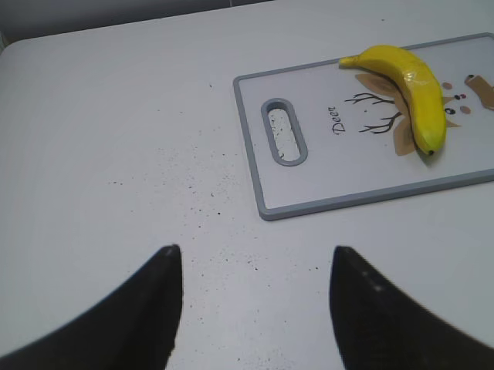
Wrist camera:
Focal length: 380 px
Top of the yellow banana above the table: 4.1 cm
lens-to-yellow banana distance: 40.6 cm
